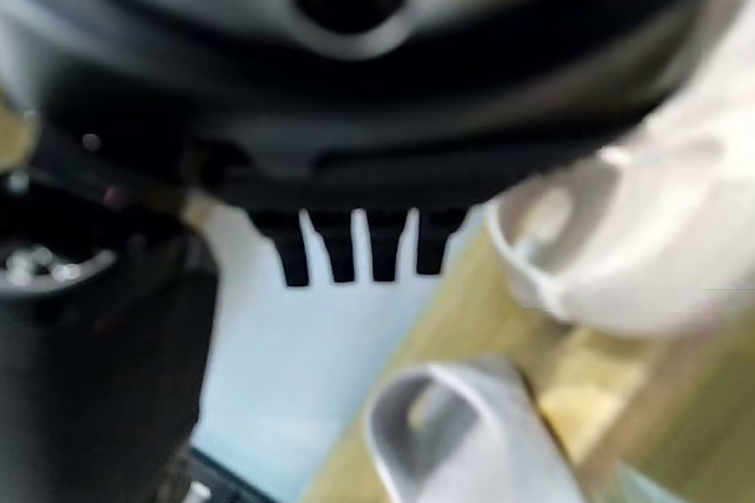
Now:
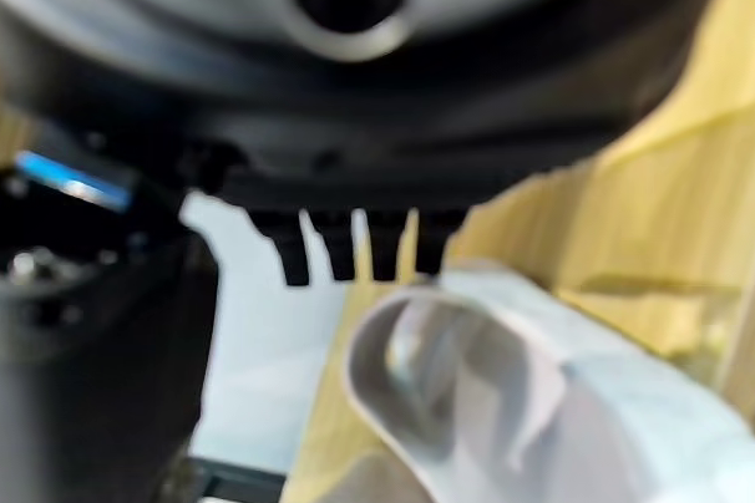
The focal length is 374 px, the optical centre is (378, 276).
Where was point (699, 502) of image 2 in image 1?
out of view
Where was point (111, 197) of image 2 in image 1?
moved
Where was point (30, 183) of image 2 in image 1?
on the gripper
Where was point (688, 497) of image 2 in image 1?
out of view
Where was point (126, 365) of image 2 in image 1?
on the gripper
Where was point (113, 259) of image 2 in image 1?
on the gripper
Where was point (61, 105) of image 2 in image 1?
on the gripper
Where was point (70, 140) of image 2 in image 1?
on the gripper
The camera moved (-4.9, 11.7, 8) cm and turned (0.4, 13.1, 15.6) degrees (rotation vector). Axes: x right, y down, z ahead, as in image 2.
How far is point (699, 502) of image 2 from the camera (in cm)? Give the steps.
In image 1: out of view, so can't triangulate
Depth ≈ 7.9 cm
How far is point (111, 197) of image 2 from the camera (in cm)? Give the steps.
In image 1: it moved, so can't triangulate
Depth ≈ 6.3 cm
